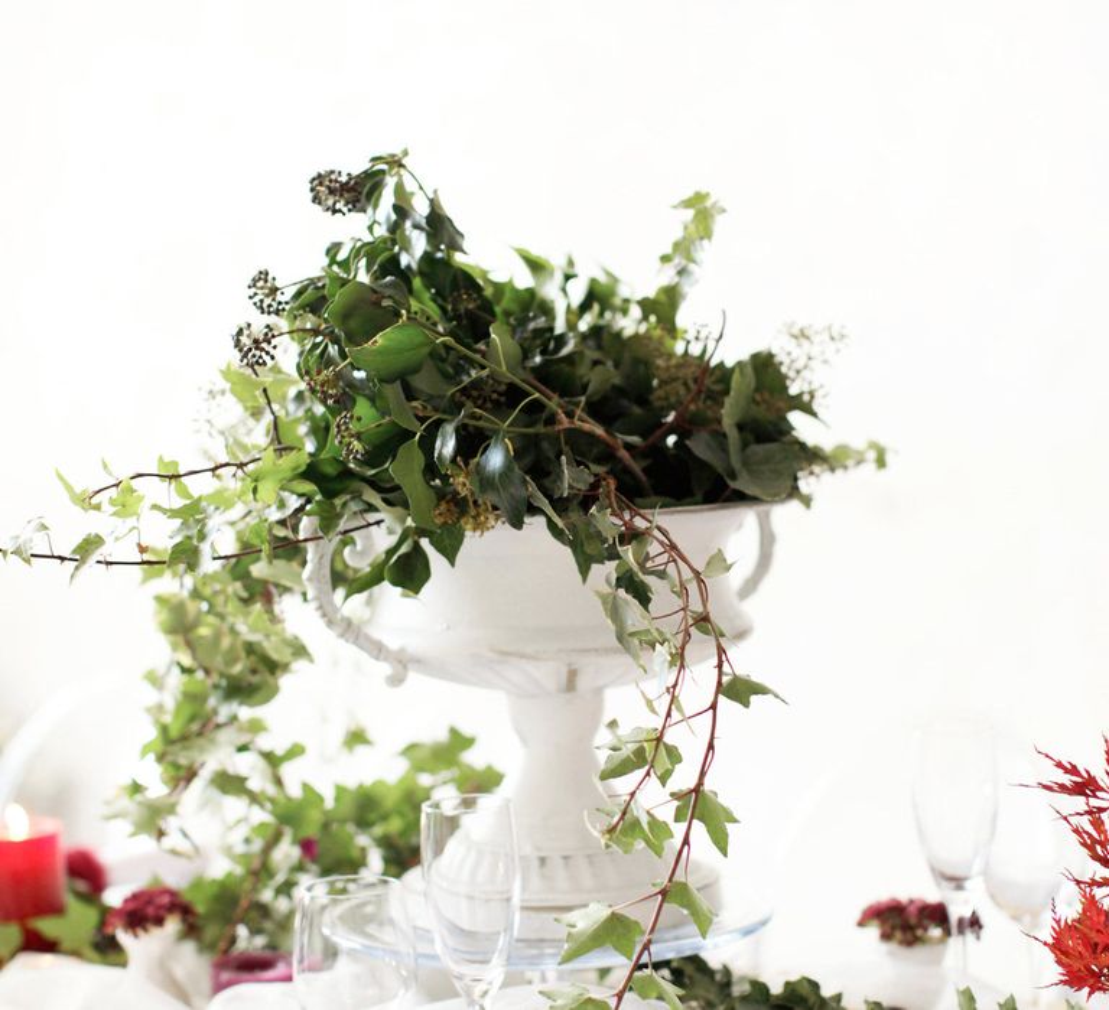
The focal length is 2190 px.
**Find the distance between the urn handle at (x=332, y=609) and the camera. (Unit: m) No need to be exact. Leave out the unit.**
1.5

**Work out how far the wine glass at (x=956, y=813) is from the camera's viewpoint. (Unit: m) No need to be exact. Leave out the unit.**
1.6

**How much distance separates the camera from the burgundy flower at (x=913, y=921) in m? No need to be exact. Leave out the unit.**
1.7

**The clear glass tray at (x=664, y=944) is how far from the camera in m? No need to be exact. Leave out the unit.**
1.5

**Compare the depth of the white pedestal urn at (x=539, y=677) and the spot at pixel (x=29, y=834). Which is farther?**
spot at pixel (x=29, y=834)

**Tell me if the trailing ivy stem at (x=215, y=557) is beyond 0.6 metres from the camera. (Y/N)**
Y

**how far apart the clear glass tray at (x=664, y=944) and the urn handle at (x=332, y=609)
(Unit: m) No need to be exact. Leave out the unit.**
0.3

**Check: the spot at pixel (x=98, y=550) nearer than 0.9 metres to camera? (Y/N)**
N

